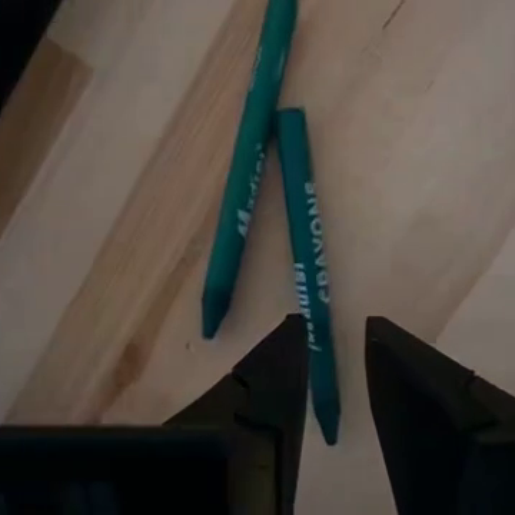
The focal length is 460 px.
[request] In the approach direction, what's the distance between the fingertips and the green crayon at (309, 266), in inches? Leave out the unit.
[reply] 0.6
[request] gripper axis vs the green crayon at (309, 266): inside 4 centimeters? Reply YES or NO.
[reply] YES
